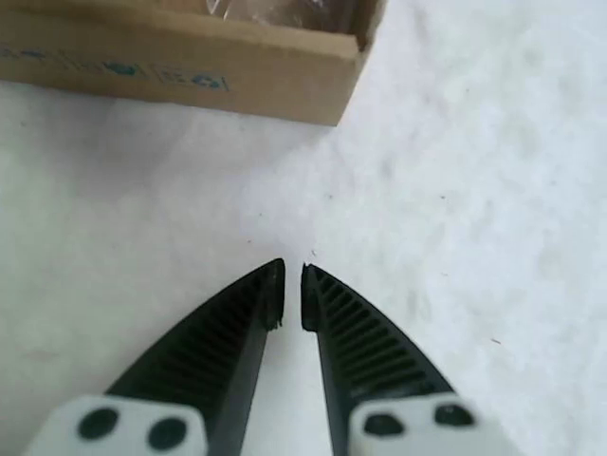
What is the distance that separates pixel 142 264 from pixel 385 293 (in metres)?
0.083

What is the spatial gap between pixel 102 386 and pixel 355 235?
98 mm

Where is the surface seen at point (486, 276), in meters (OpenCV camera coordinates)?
(0.059, 0.016, 0.146)

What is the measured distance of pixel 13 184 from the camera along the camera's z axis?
5.86 inches

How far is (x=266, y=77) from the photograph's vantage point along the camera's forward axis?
117mm

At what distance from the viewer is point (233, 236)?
146 millimetres

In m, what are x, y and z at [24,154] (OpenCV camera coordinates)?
(-0.101, -0.026, 0.150)

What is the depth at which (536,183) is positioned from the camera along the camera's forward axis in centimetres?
14.9

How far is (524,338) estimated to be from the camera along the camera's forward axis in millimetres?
145

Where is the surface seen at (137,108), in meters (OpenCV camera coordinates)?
(-0.062, -0.042, 0.152)

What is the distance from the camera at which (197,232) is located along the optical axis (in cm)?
14.6

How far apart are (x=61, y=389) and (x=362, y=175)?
12.5cm

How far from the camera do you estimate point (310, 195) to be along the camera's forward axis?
0.151m

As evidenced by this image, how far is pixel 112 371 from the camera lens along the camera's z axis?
0.143 m

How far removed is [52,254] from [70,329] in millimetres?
26

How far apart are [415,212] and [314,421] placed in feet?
0.258

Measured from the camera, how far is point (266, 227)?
0.147m

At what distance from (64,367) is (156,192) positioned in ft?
0.214
